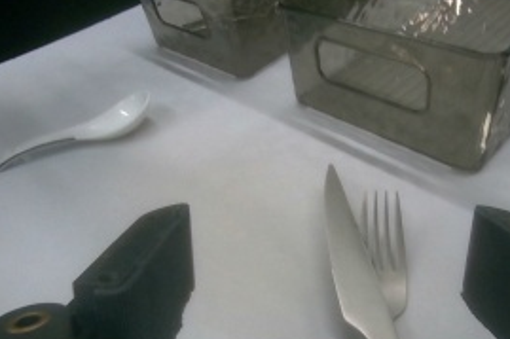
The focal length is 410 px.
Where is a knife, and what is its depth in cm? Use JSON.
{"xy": [363, 303], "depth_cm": 18.1}
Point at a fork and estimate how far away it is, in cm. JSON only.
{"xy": [382, 235], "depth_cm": 22.2}
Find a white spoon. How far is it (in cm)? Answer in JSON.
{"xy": [120, 120], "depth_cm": 33.1}
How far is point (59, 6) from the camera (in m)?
0.993
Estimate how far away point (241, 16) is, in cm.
32.7
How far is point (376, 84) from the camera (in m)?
0.310
